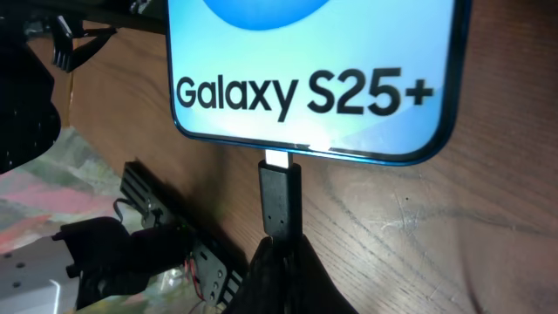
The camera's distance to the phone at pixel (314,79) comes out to 5.9 centimeters.
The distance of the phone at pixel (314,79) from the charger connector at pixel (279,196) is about 3.7 centimeters.
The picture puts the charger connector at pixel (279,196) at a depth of 8.2 centimeters.
